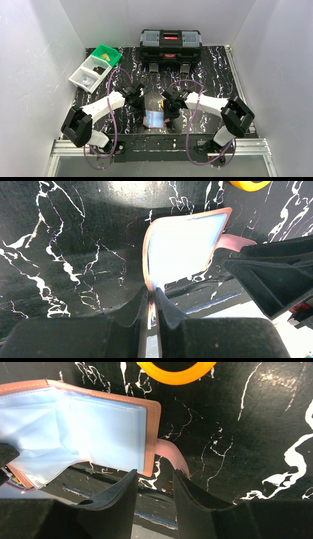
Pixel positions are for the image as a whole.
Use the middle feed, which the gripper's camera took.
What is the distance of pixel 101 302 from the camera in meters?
0.226

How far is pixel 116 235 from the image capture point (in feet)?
0.537

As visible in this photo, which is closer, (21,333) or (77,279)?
(21,333)

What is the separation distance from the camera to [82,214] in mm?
138

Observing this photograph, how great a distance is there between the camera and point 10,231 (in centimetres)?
12.7

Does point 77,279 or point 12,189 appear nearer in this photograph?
point 12,189

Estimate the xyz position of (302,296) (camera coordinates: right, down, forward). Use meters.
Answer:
(0.120, 0.020, 0.126)

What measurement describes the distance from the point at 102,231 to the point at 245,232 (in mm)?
203

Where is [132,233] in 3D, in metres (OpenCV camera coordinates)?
(-0.022, -0.040, 0.168)

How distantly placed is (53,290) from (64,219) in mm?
90

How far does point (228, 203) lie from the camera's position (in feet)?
0.617

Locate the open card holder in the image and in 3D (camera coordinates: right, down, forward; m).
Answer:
(184, 247), at (0.038, -0.029, 0.195)

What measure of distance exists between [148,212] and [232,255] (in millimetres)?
176

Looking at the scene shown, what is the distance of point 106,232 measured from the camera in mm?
158

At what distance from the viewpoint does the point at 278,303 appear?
16.0 centimetres

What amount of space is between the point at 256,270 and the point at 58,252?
0.204m

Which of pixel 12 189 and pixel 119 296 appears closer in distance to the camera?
pixel 12 189

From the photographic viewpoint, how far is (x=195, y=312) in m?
0.357
